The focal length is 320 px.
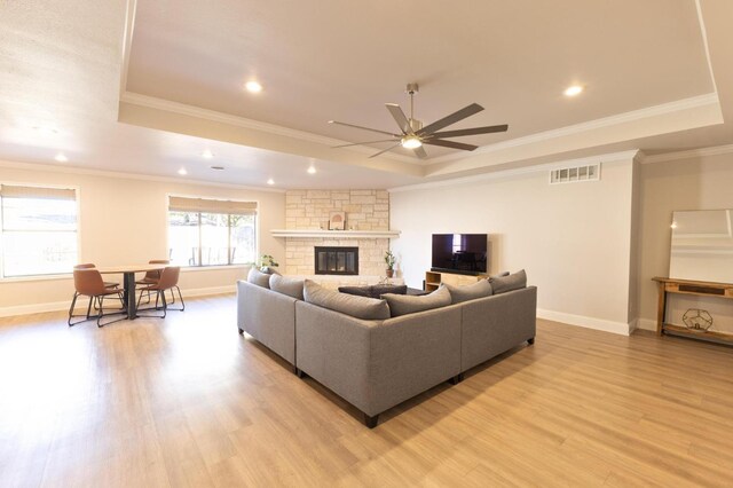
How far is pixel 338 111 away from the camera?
147 inches

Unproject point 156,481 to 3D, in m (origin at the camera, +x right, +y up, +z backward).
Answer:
(-1.17, -1.32, -1.76)

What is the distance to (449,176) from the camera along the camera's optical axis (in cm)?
616

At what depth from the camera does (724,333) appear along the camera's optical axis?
4035mm

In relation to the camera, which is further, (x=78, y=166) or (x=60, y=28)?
(x=78, y=166)

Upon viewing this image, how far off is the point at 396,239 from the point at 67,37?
6.52m

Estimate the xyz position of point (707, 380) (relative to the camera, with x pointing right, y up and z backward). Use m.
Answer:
(3.26, -1.31, -3.02)

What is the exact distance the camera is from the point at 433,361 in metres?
2.71

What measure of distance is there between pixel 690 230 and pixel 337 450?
535cm

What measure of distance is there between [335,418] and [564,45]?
3360 mm

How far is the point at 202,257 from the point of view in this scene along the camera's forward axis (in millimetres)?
7168

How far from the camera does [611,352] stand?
3.74m

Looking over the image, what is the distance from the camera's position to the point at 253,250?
7.87 meters

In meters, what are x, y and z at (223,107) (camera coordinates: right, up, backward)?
(-1.63, 1.57, -3.62)

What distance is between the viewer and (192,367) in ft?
10.7

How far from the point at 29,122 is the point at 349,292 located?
3.80 meters

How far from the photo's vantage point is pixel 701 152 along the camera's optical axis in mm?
4211

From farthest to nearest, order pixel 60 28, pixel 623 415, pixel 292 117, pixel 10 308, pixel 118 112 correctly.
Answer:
pixel 10 308 → pixel 292 117 → pixel 118 112 → pixel 623 415 → pixel 60 28

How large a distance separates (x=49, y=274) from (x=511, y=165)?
8.12 metres

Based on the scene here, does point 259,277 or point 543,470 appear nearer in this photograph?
point 543,470

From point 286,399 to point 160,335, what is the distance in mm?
2673

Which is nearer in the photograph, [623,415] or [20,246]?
[623,415]

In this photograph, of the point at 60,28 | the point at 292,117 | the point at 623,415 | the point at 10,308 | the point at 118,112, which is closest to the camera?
the point at 60,28
